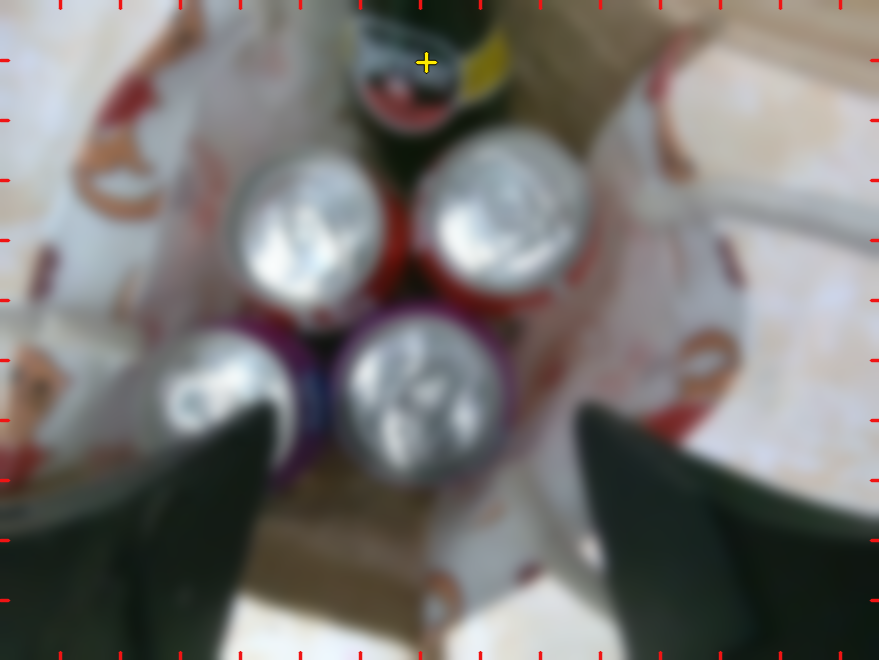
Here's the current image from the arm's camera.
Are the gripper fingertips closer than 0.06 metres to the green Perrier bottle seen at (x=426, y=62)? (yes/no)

no

